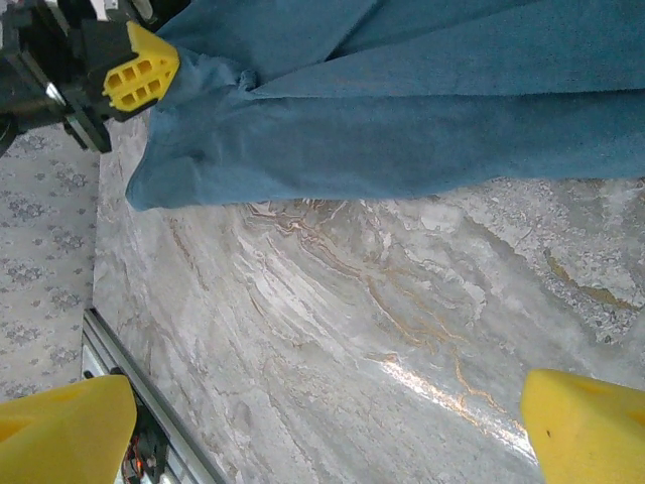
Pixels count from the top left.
Query: Is the point at (100, 139) located more distant from the camera compared to the blue shirt at pixel (423, 112)?
Result: yes
Query: How far is the point at (278, 118) from me, looking through this camera, in m?
Result: roughly 0.275 m
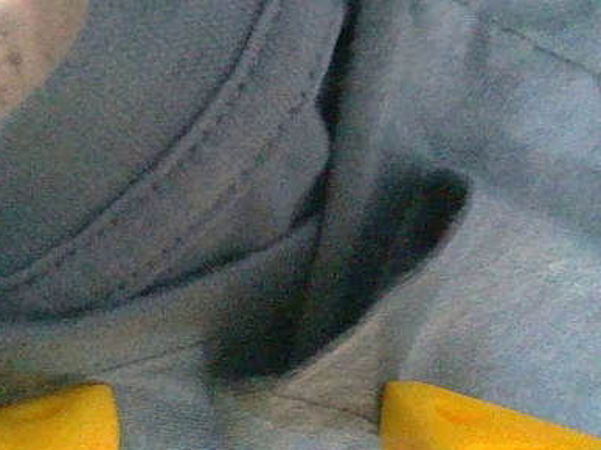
Query: Is the point at (561, 126) located more distant from the camera compared to the point at (243, 55)?
Result: yes
Query: How far is the point at (87, 171) from me, looking through this camera, in m?
Result: roughly 0.071 m
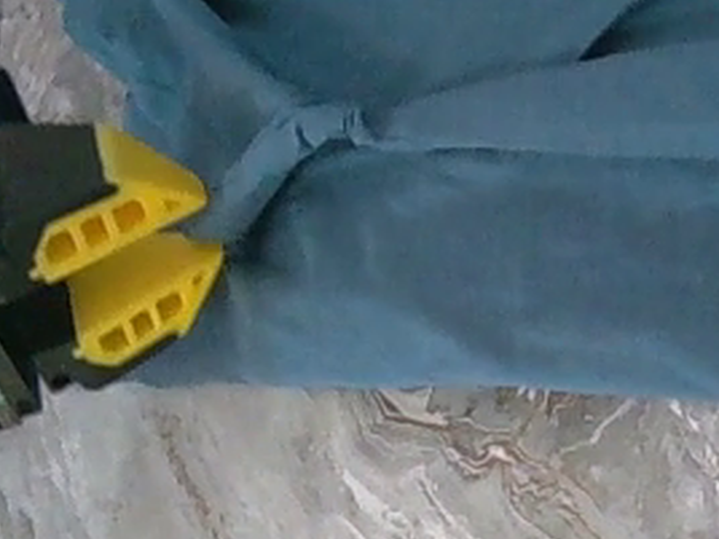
Query: Is the point at (162, 46) located more distant from the camera compared to the point at (393, 384)?
Result: yes
Query: How far is the point at (334, 502) from me, looking through this camera, in m?
Result: roughly 0.370 m
